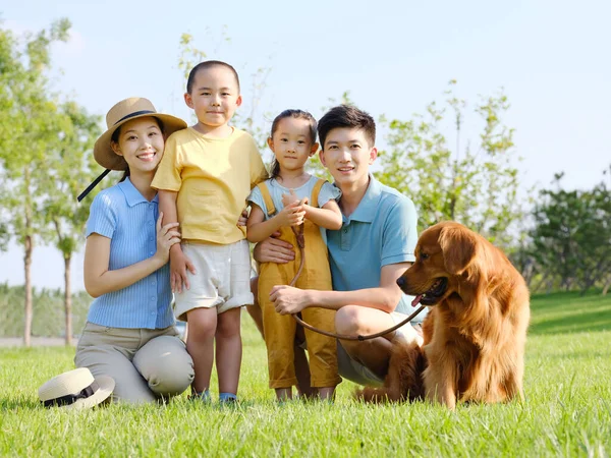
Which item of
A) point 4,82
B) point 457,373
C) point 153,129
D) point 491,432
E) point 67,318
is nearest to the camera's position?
point 491,432

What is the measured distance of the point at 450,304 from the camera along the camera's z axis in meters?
3.84

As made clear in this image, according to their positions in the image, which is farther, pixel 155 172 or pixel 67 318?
pixel 67 318

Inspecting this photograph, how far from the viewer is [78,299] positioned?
2805 cm

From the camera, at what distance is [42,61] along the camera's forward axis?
19.4m

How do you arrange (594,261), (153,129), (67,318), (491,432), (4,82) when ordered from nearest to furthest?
1. (491,432)
2. (153,129)
3. (4,82)
4. (67,318)
5. (594,261)

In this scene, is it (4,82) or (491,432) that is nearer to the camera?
(491,432)

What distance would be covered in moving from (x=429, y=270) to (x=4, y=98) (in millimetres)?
16114

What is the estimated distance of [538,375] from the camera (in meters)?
6.31

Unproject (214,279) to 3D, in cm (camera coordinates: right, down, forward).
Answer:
(-59, 32, 448)

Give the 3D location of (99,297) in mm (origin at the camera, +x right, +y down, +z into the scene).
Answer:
(-1373, 458, 4629)

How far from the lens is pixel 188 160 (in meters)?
4.48

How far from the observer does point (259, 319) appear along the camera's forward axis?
16.9 feet

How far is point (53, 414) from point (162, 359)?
2.63ft

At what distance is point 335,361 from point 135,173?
1856mm

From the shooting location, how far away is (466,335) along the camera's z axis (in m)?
3.83

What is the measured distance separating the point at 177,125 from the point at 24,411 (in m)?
2.10

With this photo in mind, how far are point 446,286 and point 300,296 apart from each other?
92 cm

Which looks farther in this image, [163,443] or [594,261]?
[594,261]

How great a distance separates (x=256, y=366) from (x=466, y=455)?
6.39 m

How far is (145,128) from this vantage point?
4672 millimetres

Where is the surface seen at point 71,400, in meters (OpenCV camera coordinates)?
(-1.37, 1.01, 4.09)

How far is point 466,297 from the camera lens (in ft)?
12.4
